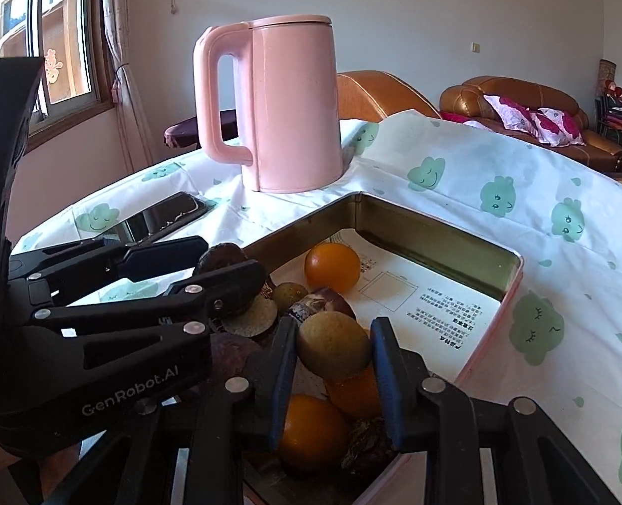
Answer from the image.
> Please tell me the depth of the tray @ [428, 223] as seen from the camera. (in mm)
Approximately 218mm.
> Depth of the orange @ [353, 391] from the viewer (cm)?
12.1cm from the camera.
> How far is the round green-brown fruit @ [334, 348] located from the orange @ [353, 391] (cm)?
My estimate is 3.1cm.
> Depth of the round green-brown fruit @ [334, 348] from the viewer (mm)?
Somewhere near 105mm.
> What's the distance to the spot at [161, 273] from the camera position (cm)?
15.9cm, roughly.
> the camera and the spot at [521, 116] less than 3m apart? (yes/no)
yes
